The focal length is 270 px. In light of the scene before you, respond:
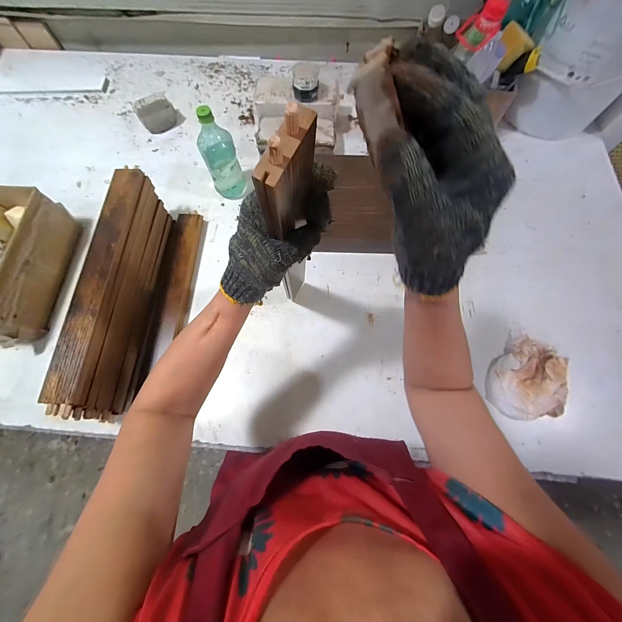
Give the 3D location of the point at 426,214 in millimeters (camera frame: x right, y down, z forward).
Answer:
(69, -57, 162)

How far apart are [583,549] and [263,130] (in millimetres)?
893

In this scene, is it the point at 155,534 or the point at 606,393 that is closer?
the point at 155,534

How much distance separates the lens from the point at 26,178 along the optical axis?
741mm

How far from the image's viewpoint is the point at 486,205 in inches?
6.50

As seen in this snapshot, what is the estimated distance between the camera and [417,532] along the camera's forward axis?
0.676 ft

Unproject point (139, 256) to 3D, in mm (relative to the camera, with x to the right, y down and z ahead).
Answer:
(-352, -113, 556)

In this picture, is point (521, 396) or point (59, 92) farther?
point (59, 92)

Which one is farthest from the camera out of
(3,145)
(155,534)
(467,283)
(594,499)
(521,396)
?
(594,499)

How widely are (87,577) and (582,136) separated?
1327 mm

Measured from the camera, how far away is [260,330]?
1.972ft

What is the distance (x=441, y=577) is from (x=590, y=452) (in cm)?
61.7

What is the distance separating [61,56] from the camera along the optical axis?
3.072ft

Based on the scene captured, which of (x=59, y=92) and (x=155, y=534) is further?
(x=59, y=92)

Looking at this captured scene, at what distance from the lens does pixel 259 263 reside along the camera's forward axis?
0.789ft

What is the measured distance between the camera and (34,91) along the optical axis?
0.88 m

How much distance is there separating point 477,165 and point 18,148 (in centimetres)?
121.0

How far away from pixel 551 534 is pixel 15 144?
136.8 cm

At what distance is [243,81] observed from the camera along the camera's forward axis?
2.881ft

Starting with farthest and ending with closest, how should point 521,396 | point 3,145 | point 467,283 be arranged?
point 3,145, point 467,283, point 521,396

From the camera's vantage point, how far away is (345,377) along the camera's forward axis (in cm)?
57.2

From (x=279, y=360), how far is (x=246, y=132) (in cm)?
68.6

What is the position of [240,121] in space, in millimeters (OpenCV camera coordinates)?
(-213, -573, 819)
